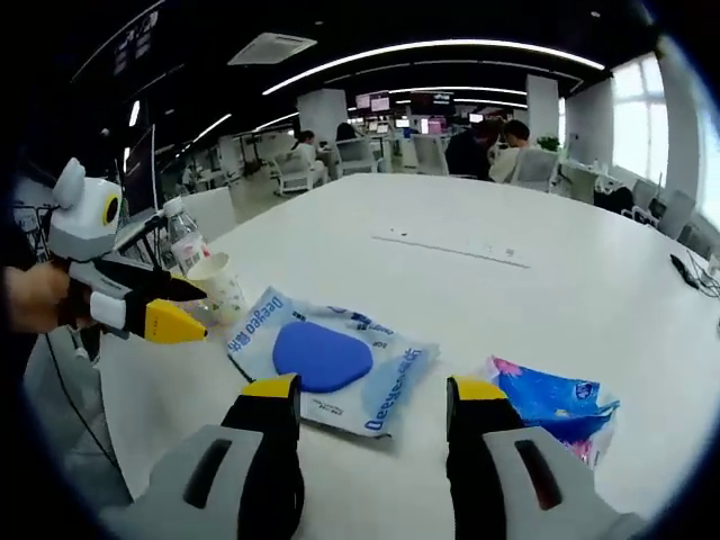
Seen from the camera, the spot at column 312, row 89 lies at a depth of 443 cm.
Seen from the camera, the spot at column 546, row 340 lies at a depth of 20 cm.
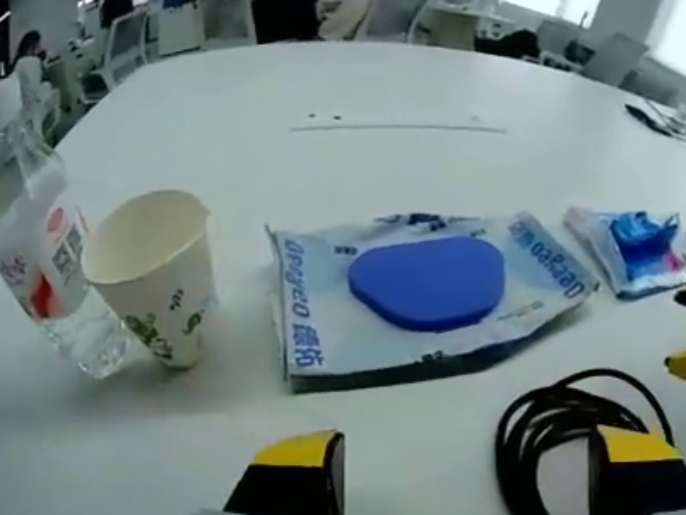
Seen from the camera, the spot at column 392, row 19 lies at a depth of 176 cm.
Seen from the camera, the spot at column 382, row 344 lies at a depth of 20 cm.
